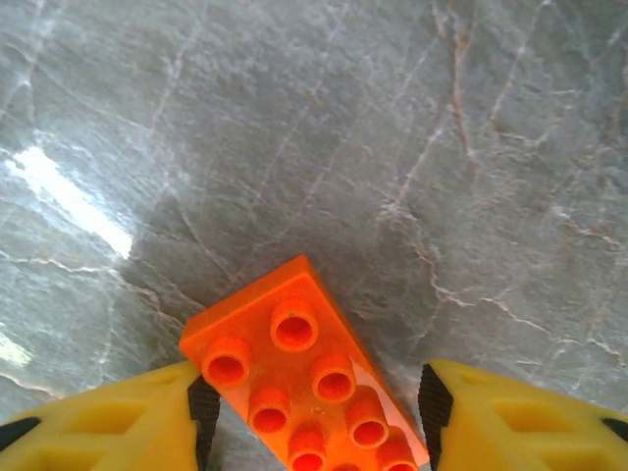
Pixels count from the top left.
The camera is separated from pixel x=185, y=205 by 3.1 inches.
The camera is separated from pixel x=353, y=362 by 3.3 inches.
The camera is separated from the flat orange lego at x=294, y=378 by 3.3 inches.
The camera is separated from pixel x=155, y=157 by 2.9 inches.
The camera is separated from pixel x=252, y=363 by 3.2 inches.
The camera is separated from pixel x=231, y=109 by 2.9 inches.
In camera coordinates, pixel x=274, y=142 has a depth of 3.0 inches.
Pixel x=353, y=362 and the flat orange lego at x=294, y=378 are 0.5 inches apart.
